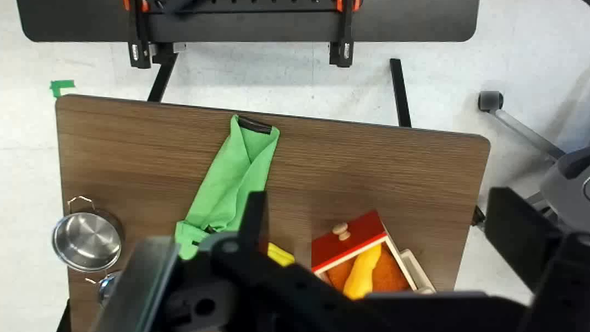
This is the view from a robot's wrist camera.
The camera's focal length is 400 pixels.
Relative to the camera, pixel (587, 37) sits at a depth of 112.9 cm.
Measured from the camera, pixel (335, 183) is 58.5 cm away.
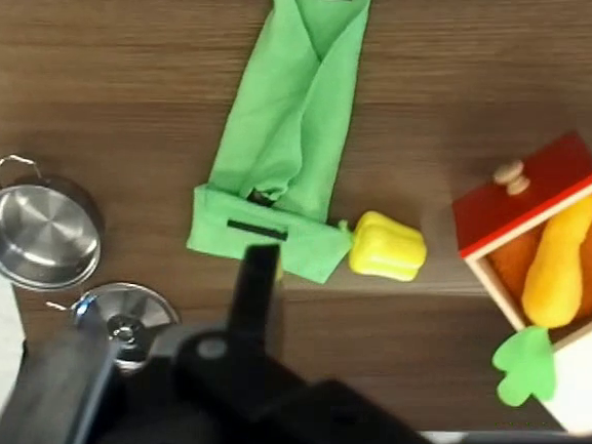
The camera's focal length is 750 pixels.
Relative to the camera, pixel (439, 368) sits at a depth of 68.7 cm.
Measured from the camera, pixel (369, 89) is 54.5 cm away.
